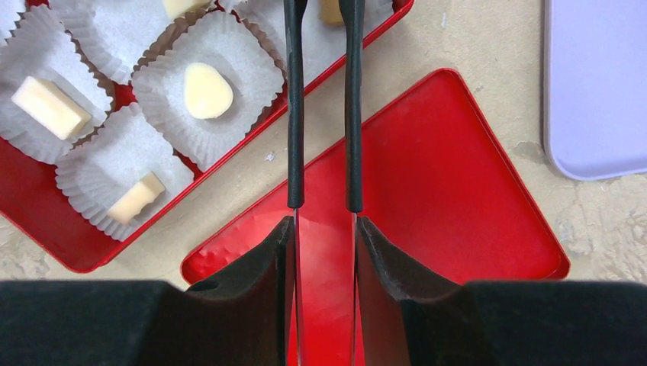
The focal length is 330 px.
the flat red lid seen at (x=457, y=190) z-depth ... 25.1 centimeters.
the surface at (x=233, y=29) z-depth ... 20.2 centimeters.
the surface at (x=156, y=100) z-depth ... 21.2 centimeters.
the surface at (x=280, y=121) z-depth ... 23.2 centimeters.
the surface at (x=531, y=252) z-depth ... 26.9 centimeters.
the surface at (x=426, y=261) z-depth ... 26.7 centimeters.
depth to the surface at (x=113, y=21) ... 20.3 centimeters.
